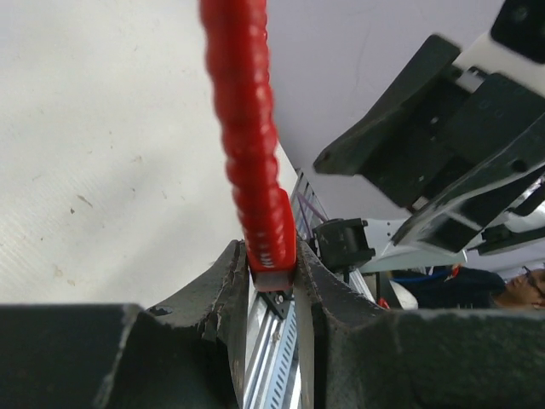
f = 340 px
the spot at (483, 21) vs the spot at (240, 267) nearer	the spot at (240, 267)
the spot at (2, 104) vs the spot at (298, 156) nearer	the spot at (2, 104)
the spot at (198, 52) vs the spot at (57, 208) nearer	the spot at (57, 208)
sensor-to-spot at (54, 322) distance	1.3 inches
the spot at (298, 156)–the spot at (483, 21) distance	16.9 inches
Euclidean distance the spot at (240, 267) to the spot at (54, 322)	3.0 inches
